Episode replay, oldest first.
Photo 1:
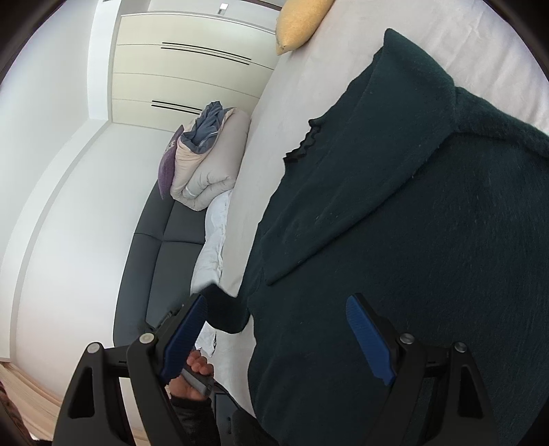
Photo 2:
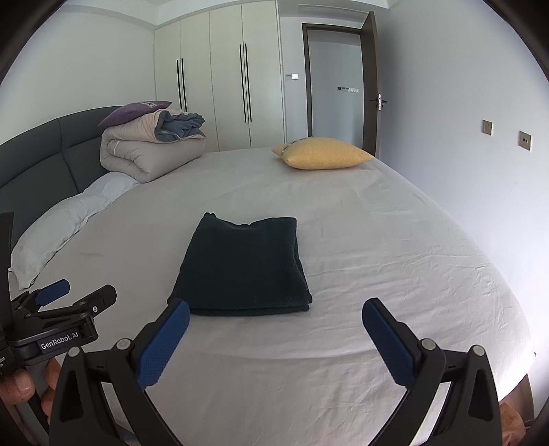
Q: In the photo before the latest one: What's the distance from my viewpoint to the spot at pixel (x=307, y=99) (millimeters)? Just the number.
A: 402
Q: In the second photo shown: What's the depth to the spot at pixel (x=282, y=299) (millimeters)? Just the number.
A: 319
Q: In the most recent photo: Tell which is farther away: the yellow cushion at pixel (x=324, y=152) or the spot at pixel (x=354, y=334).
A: yellow cushion at pixel (x=324, y=152)
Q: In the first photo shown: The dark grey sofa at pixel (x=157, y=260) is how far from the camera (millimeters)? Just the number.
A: 1314
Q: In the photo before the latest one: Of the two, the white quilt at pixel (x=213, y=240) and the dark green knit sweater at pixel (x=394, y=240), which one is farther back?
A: white quilt
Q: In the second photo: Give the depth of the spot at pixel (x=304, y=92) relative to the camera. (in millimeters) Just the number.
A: 2430
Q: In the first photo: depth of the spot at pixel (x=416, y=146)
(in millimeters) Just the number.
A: 124
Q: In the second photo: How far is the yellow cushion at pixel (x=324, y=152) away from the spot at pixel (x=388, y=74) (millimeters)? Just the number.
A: 2077
